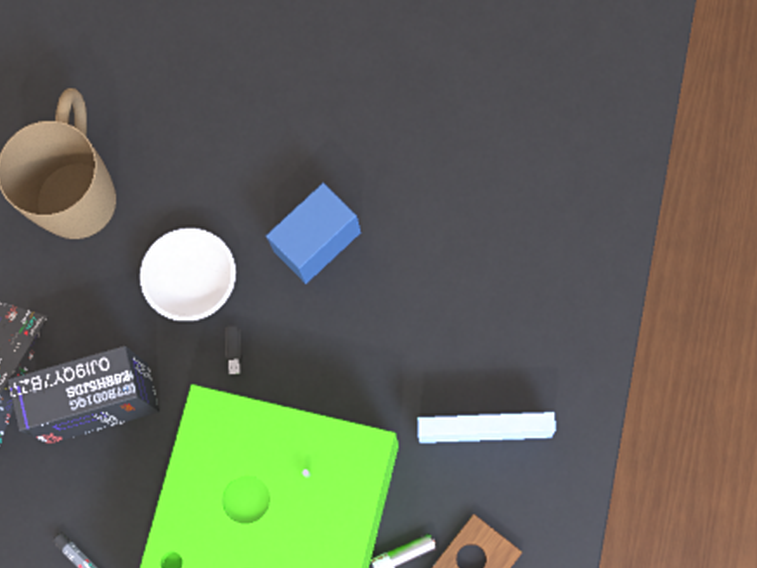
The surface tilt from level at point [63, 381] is 0°.
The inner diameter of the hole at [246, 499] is 36 millimetres.
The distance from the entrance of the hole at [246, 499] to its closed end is 6 millimetres.
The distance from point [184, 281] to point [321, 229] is 128 millimetres.
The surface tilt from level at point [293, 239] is 0°.
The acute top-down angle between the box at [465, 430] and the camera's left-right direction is 2°.
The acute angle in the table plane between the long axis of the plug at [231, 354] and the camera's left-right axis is 85°.
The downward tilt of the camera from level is 75°.
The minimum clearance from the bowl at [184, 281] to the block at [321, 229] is 32 millimetres.
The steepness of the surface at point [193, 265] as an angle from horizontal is 2°.
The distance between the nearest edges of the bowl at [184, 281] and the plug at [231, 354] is 17 millimetres.
